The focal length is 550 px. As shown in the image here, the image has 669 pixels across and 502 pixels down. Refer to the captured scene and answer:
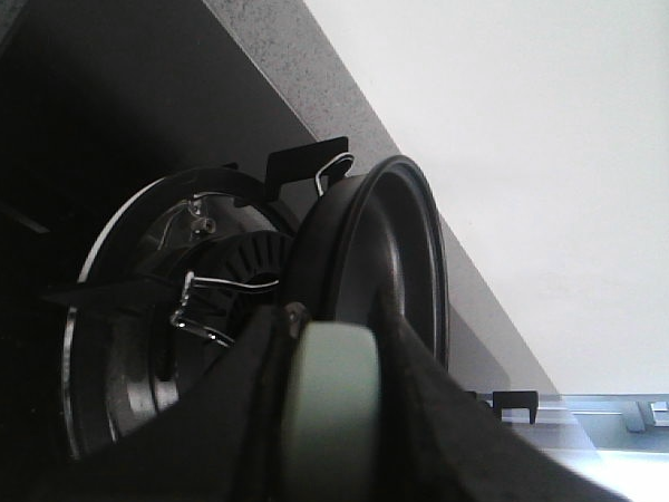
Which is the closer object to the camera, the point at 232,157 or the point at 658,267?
the point at 232,157

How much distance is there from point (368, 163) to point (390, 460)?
1.329 ft

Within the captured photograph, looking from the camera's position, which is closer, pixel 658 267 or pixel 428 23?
pixel 428 23

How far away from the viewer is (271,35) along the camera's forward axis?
0.37 meters

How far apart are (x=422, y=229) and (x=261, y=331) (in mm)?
191

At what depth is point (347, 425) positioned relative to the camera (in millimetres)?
86

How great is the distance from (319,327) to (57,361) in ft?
0.47

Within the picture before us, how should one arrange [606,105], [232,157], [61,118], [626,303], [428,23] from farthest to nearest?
[626,303] > [606,105] > [428,23] > [232,157] > [61,118]

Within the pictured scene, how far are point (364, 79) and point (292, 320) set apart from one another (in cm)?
40.1

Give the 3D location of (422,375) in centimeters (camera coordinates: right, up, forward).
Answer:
(1.4, -1.9, 8.6)

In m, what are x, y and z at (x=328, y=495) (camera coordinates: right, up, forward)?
(-0.001, -0.036, 0.083)

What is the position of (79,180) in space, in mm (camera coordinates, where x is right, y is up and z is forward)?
(-102, 28, 219)

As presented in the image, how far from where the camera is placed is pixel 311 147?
0.28 meters

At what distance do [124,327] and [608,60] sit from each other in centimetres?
39.2

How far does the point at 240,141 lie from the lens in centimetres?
31.8

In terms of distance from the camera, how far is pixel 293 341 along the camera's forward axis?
0.321 ft

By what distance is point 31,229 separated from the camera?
200 mm

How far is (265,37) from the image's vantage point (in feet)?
1.18

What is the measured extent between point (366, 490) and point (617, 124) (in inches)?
18.69

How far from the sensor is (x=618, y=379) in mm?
1037

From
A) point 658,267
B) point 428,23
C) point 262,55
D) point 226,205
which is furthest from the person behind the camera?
point 658,267

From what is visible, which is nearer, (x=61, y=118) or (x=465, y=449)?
(x=465, y=449)

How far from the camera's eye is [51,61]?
21.6 centimetres
